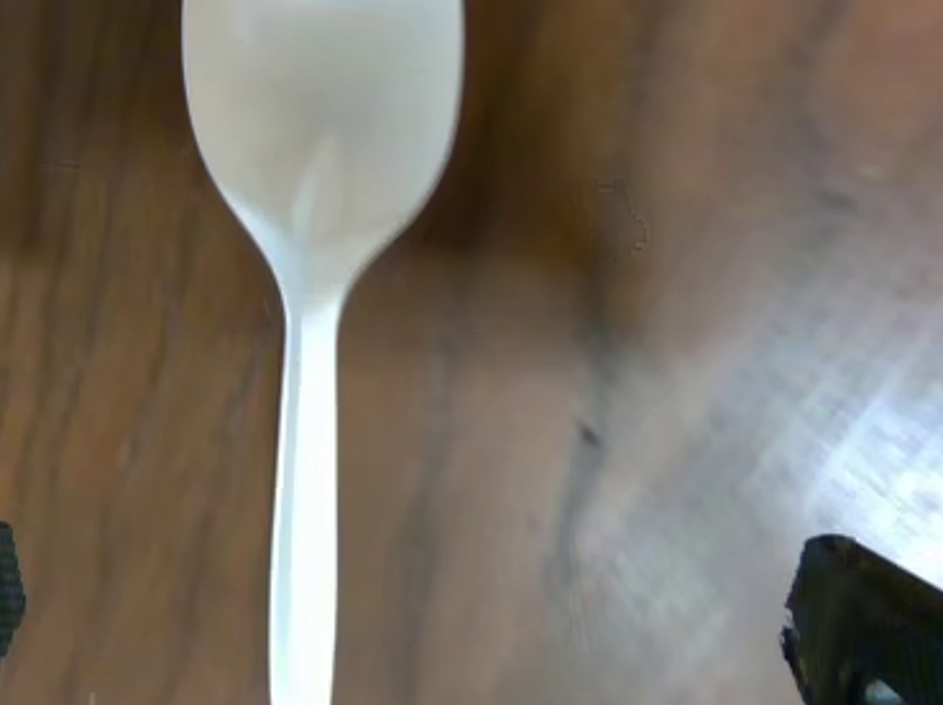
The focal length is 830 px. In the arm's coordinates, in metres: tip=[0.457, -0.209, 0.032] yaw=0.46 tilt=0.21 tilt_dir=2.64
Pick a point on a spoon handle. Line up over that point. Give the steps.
Spoon handle: at (307, 461)
Where the gripper would land: (430, 445)
Offset right in the picture ~ -0.020 m
Offset up in the picture ~ -0.005 m
Picture right, in the arm's axes = (cos(yaw), sin(yaw)) = (cos(0.46), sin(0.46)) = (0.896, 0.444)
Picture up, in the arm's axes = (-sin(yaw), cos(yaw)) = (-0.444, 0.896)
Move = offset right * picture right + offset up * picture up = -0.020 * (0.896, 0.444) + (-0.005) * (-0.444, 0.896) = (-0.016, -0.013) m
Goal = tip + move = (0.457, -0.209) + (-0.016, -0.013) = (0.441, -0.222) m
Distance to move = sqrt((-0.016)**2 + (-0.013)**2) = 0.021 m
Lined up before the move (within 0.02 m)? 0.021 >= 0.02, so no
